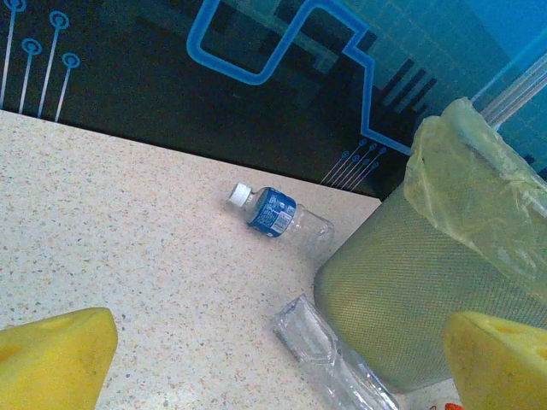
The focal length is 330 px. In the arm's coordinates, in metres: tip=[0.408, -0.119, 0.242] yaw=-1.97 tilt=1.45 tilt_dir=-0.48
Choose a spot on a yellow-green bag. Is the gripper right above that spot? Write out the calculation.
Yellow-green bag: at (479, 188)
Where the gripper would land: below the picture
Error right in the picture ≈ 0.186 m
Error up in the picture ≈ 0.188 m
Picture right, in the arm's axes = (cos(yaw), sin(yaw)) = (cos(-1.97), sin(-1.97)) = (-0.389, -0.921)
Picture up, in the arm's axes = (-sin(yaw), cos(yaw)) = (0.921, -0.389)
Move = error right × picture right + error up × picture up = 0.186 × (-0.389, -0.921) + 0.188 × (0.921, -0.389) = (0.101, -0.244) m
Target = tip + move = (0.408, -0.119) + (0.101, -0.244) = (0.509, -0.363) m
Length of the move = √(0.101² + (-0.244)²) = 0.264 m
Lined up (within 0.02 m)? 0.264 ≥ 0.02, so no
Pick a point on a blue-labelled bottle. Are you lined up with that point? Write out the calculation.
Blue-labelled bottle: at (275, 212)
Where the gripper would land: below the picture
Error right in the picture ≈ 0.105 m
Error up in the picture ≈ 0.315 m
Picture right, in the arm's axes = (cos(yaw), sin(yaw)) = (cos(-1.97), sin(-1.97)) = (-0.389, -0.921)
Picture up, in the arm's axes = (-sin(yaw), cos(yaw)) = (0.921, -0.389)
Move = error right × picture right + error up × picture up = 0.105 × (-0.389, -0.921) + 0.315 × (0.921, -0.389) = (0.249, -0.219) m
Target = tip + move = (0.408, -0.119) + (0.249, -0.219) = (0.657, -0.338) m
Length of the move = √(0.249² + (-0.219)²) = 0.332 m
Lined up (within 0.02 m)? 0.332 ≥ 0.02, so no
